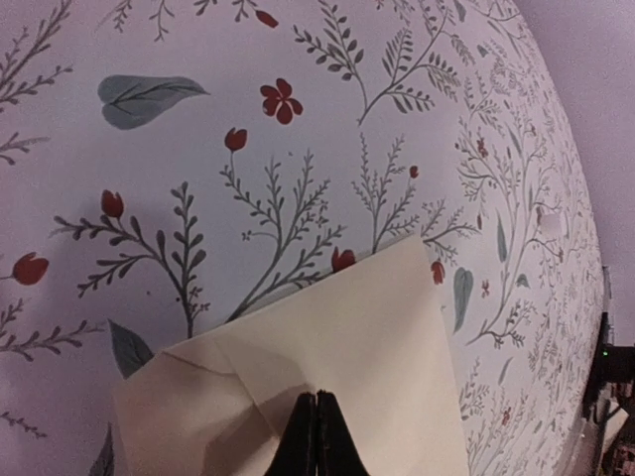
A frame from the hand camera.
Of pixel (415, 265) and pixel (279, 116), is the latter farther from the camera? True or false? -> False.
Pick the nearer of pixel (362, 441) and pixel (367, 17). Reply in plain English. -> Pixel (362, 441) is closer to the camera.
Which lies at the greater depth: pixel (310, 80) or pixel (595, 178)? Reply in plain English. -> Pixel (595, 178), I'd say.
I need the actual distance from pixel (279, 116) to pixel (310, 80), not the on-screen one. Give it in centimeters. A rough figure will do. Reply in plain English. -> I'd say 2 cm.
